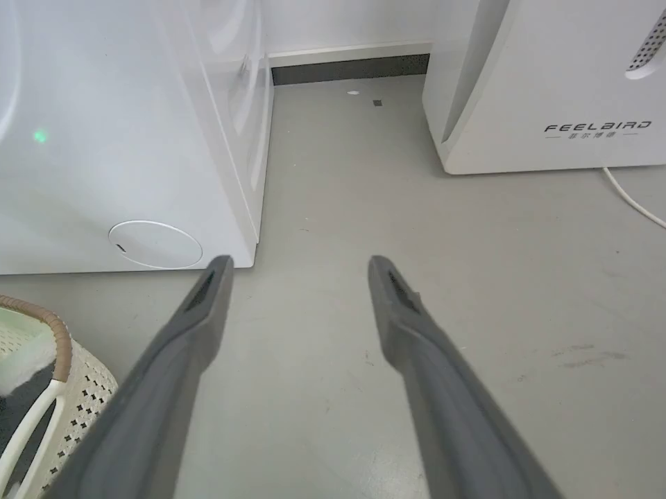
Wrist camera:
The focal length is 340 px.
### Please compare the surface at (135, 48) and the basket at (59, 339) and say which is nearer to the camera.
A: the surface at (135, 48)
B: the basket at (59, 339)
A

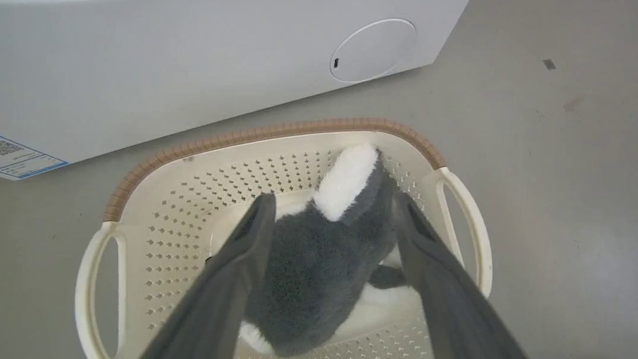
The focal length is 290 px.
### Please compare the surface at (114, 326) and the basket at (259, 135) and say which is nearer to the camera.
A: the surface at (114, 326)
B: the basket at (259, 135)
B

